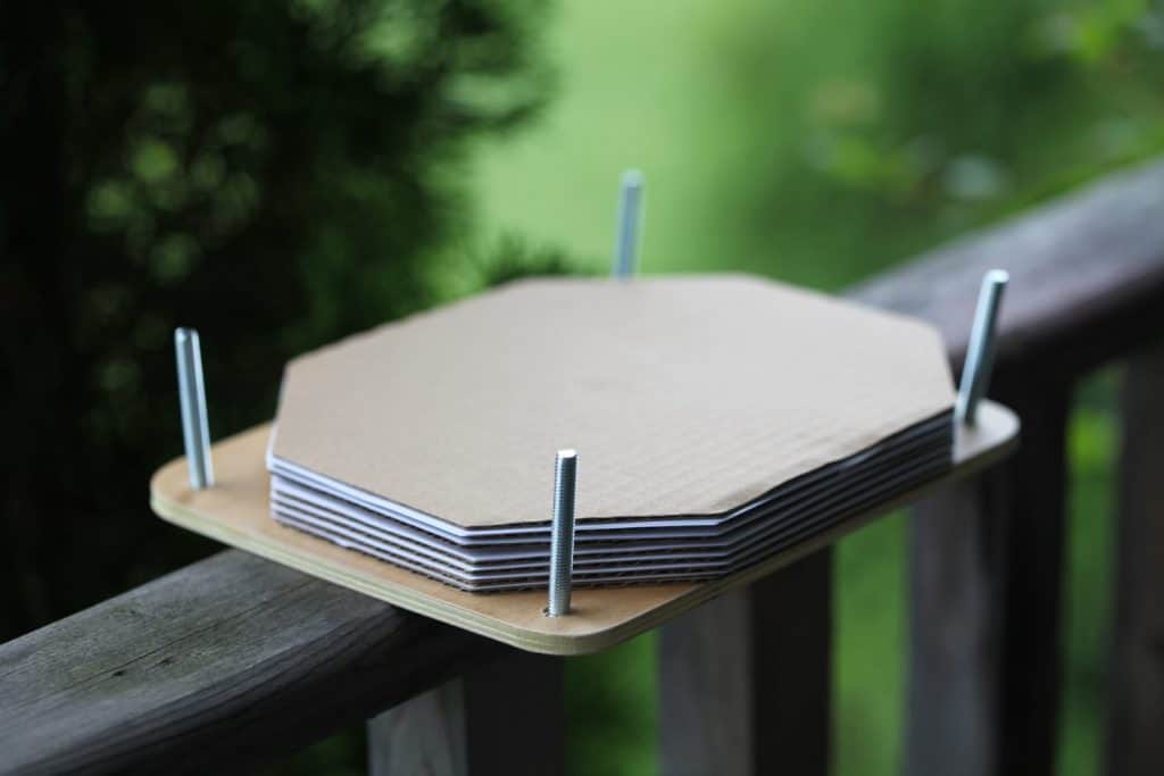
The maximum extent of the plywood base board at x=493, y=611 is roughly 28 cm.
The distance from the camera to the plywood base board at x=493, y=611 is 74 cm.
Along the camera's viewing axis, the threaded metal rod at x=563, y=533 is 73 cm out.
